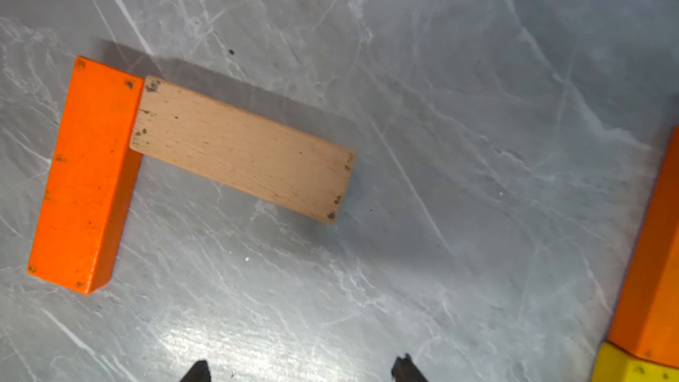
Query: How do I reposition the tool tip sideways and up or down so it's aimed at the tan block at column 244, row 148 (cm)? Number only. Use signs: + is right and down.
Result: [-2.5, -5.0]
Query: What two moves in the plane perpendicular to the gripper's axis would put the TCP in line with the orange block at column 86, row 176 (cm)? Number only. Use signs: + is right and down.
Result: [-9.1, -3.9]
Query: How far ahead, along the approach direction, is the orange block at column 86, row 176 from the gripper fingers (cm)? Number only.
Result: 5.6
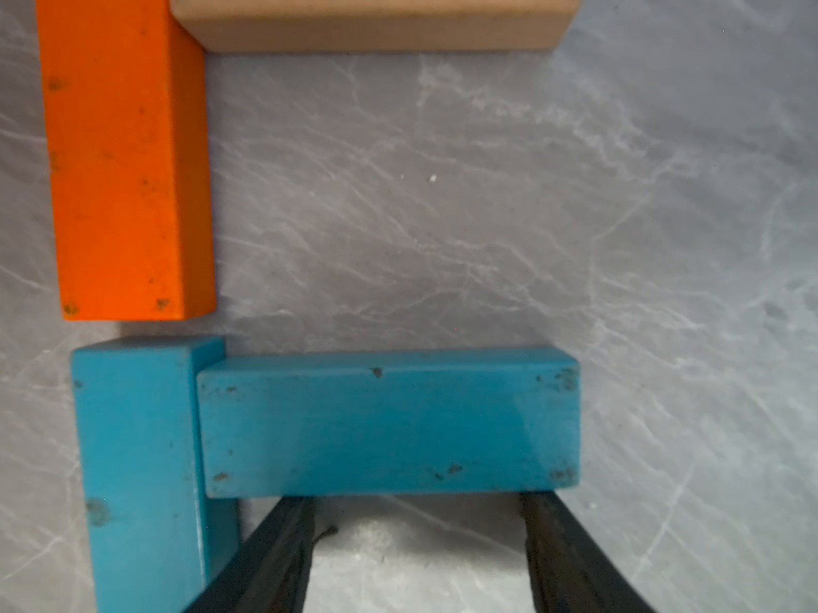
Query: How do I reposition the tool tip sideways and up or down so it's aimed at the tan block at column 370, row 22 (cm)? Number only. Positive means right and down.
Result: [-1.2, -10.5]
Query: What two moves in the plane perpendicular to the gripper's axis would put the TCP in line with the orange block at column 125, row 160 (cm)? Number only. Use signs: + is right and down.
Result: [-6.7, -7.9]
Query: How far ahead, along the approach direction, is the tan block at column 370, row 22 from the gripper fingers (cm)? Number only.
Result: 3.2
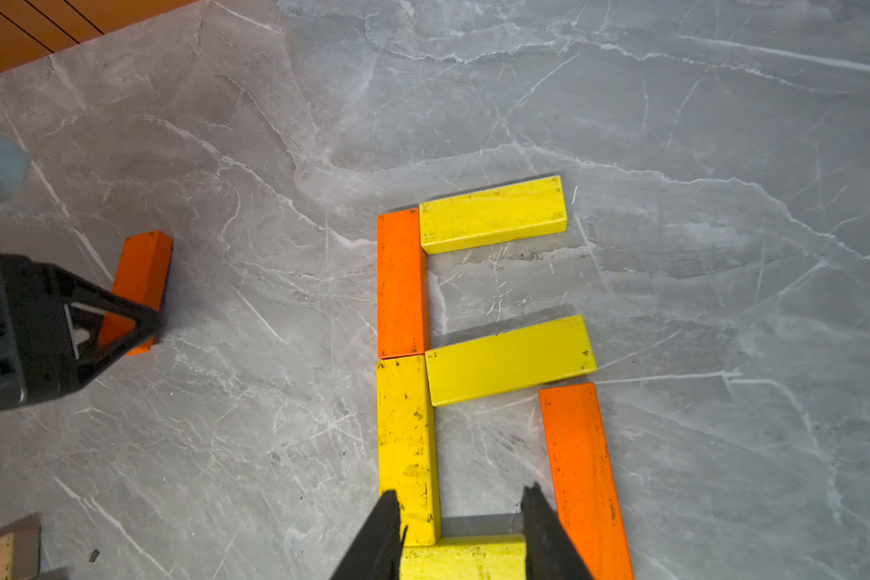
Query: How do I reposition the tool tip sideways and up or down so it's aimed at the bottom yellow block at column 460, row 579 (cm)? Number only. Positive means right and down.
Result: [-0.2, +9.8]
Query: How far ahead, along the approach direction, is the bottom yellow block at column 460, row 579 from the gripper fingers (cm)? Number only.
Result: 3.6
